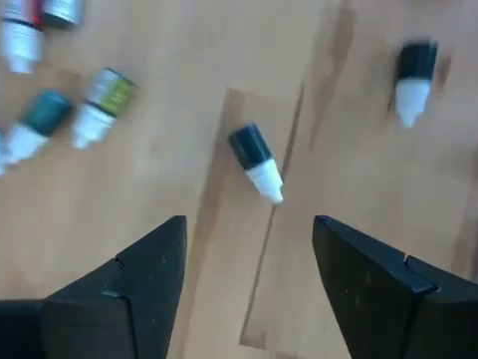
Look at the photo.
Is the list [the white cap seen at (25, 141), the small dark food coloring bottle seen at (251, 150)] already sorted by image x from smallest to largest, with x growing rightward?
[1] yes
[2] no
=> [1]
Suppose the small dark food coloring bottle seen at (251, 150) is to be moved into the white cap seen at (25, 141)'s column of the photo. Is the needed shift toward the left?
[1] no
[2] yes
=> [2]
